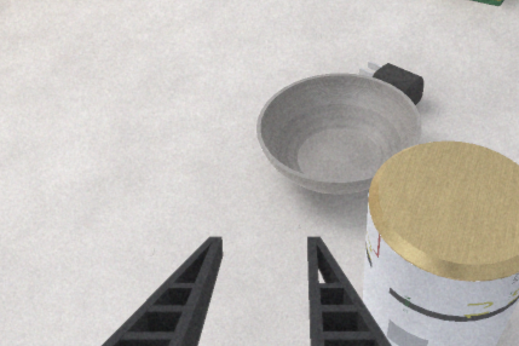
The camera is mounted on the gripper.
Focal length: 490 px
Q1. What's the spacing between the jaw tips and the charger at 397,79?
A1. About 0.281 meters.

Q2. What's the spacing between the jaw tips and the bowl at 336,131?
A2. About 0.254 meters.

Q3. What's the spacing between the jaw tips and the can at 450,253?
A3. About 0.077 meters.

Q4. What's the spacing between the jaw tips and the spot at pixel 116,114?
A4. About 0.330 meters.

